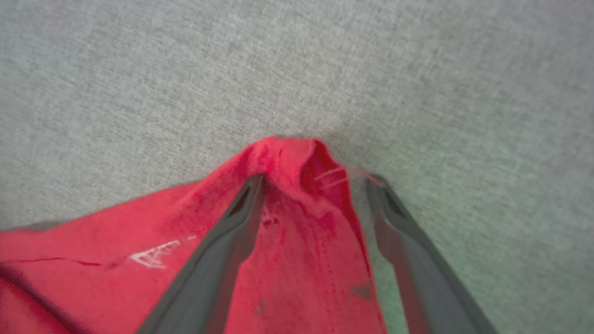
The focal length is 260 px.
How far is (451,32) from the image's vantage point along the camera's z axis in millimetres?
82

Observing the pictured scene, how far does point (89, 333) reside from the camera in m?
0.12

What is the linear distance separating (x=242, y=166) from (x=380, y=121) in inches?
2.09

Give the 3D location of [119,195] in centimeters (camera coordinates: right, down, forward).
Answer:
(-7.4, 1.2, 11.1)

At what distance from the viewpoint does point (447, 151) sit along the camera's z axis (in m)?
0.09

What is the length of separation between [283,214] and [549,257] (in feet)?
0.34

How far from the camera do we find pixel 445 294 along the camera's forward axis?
59mm

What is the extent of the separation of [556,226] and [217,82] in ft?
0.45

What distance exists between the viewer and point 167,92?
0.10 meters

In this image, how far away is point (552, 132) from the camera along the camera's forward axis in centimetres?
8.3

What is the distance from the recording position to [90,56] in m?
0.10

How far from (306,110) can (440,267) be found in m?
0.06

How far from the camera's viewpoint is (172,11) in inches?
3.70

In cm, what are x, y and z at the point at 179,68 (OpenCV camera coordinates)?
(-4.3, -3.6, 9.7)

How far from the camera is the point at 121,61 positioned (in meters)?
0.10

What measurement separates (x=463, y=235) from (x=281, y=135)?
7.8 cm

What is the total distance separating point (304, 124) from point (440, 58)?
2.03 inches

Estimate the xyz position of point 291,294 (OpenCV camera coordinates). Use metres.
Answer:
(-0.002, 0.050, 0.102)
